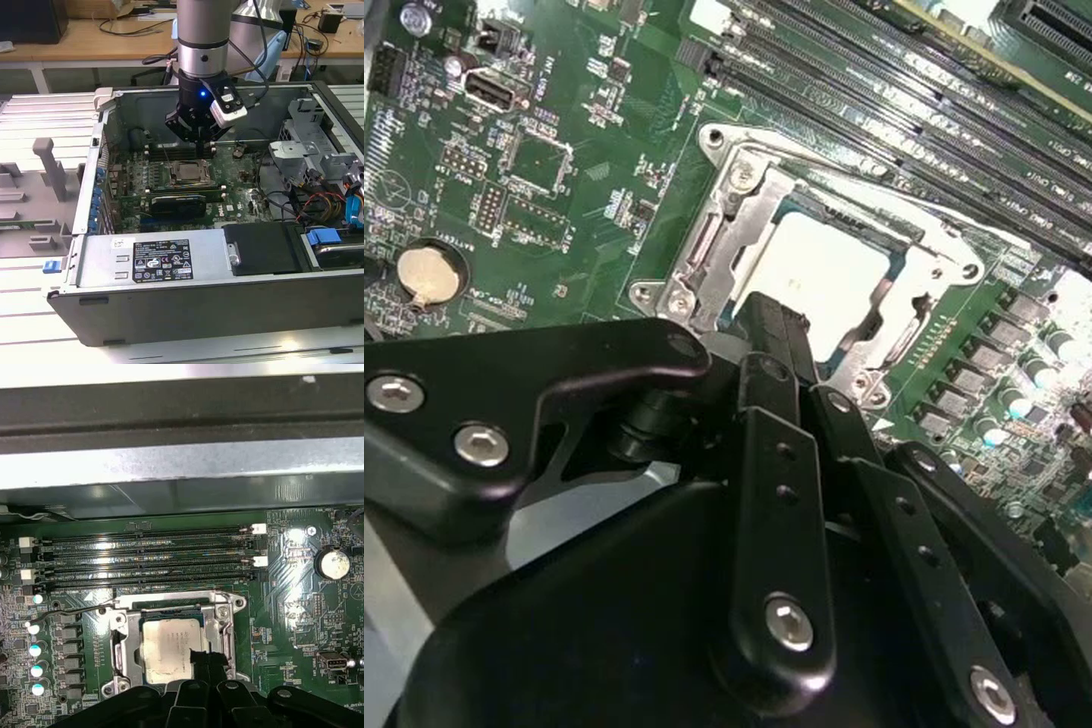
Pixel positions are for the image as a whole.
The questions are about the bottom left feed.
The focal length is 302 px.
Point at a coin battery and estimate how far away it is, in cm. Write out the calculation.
Pixel: (332, 563)
Opposite edges: (314, 563), (349, 563)
Size in the image = 349 − 314 = 35 px
True size ≈ 2.4 cm
Distance from the camera = focal length × true size / size in the image = 302 × 2.4 / 35 = 20.7 cm
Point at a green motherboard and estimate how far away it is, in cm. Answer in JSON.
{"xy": [297, 613], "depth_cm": 21.2}
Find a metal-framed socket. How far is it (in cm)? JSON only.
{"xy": [124, 649], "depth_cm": 20.3}
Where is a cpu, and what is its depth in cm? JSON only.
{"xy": [164, 649], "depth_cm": 20.2}
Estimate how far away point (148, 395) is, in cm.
5.7
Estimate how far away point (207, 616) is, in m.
0.204
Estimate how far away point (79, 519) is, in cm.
20.6
